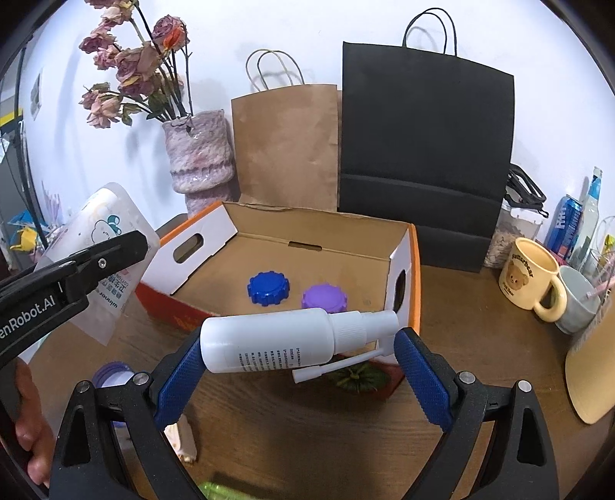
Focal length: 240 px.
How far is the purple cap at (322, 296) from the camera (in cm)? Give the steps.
Physical size ~ 5.2 cm
Opposite edges: (303, 293), (347, 301)
Size in the image = sqrt((347 - 303)**2 + (301 - 293)**2) = 45 px
Distance = focal length * physical size / size in the image = 240 * 5.2 / 45 = 27.7 cm
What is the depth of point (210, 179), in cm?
38.1
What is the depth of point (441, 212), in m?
0.291
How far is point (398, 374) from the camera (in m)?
0.144
